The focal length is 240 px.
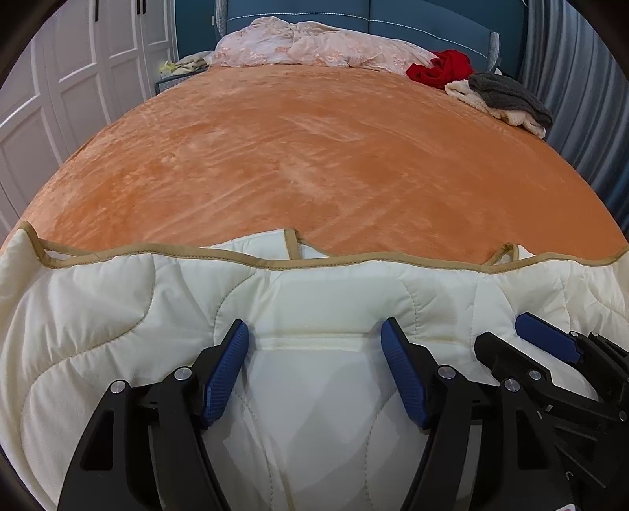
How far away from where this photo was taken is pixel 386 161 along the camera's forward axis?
0.813 ft

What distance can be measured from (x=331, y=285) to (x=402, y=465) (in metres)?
0.10

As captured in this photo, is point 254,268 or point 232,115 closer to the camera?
point 254,268

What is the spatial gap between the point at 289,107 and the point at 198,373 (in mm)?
417

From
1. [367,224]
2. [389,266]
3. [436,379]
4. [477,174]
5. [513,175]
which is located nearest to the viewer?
[436,379]

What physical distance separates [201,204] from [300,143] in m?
0.14

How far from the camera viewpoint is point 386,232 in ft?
0.58

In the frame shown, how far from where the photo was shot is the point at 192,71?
1.08m

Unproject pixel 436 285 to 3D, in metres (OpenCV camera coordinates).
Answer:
(0.066, 0.016, 0.119)

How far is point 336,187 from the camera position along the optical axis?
20.8 cm

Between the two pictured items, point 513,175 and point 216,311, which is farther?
point 513,175

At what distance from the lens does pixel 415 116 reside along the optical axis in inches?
15.34

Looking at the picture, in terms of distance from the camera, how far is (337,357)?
0.354ft

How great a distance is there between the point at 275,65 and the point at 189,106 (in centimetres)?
69.5

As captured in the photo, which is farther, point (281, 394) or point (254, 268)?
point (254, 268)

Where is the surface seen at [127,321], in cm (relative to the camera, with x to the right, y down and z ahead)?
(-9.9, 3.3, 9.7)

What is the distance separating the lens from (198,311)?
110mm

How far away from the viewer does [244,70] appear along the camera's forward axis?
0.75 metres

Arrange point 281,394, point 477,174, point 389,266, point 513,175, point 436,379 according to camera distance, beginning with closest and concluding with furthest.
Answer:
1. point 436,379
2. point 281,394
3. point 389,266
4. point 477,174
5. point 513,175

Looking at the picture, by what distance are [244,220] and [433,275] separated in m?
0.14

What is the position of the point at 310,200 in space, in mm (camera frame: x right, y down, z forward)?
(-3, -45, 195)

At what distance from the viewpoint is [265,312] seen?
0.383 feet

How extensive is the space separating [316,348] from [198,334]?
0.06 m
